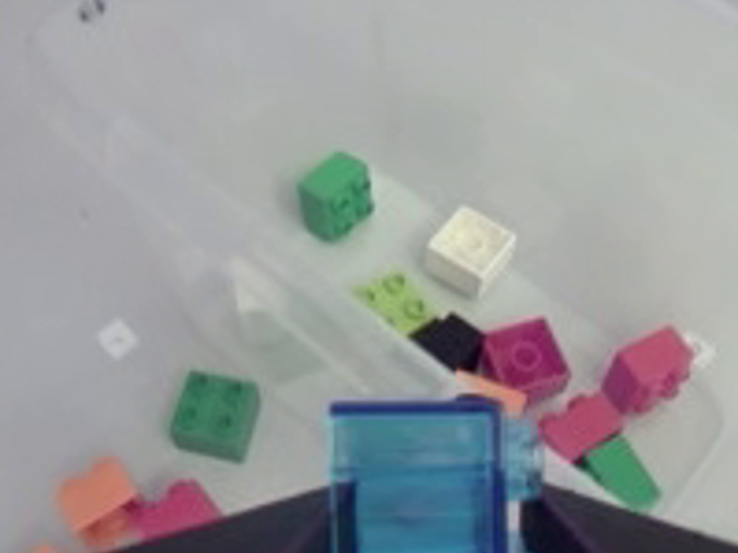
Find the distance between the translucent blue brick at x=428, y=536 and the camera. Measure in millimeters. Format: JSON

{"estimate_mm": 95}

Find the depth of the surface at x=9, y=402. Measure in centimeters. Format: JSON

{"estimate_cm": 37.8}

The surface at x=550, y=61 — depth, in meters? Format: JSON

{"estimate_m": 0.334}

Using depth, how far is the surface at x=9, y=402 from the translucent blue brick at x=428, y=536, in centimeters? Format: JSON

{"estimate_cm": 33.8}

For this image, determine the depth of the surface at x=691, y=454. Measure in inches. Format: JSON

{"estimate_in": 14.2}

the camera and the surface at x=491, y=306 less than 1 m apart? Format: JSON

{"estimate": true}

